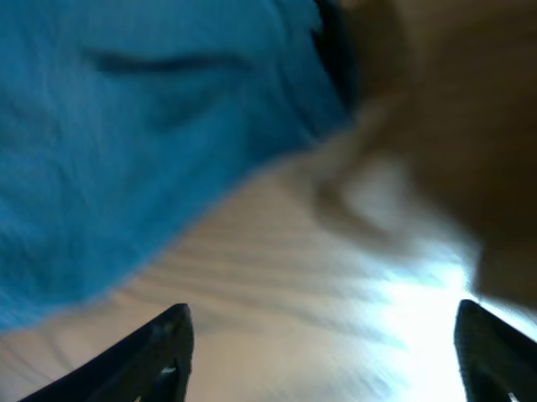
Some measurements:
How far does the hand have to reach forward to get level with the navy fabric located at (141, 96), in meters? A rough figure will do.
0.09 m
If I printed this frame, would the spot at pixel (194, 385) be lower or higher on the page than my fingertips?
lower
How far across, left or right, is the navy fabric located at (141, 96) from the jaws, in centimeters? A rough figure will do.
left 8 cm
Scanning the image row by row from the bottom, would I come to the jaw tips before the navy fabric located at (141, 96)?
yes
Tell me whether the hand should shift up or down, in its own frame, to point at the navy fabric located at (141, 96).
up
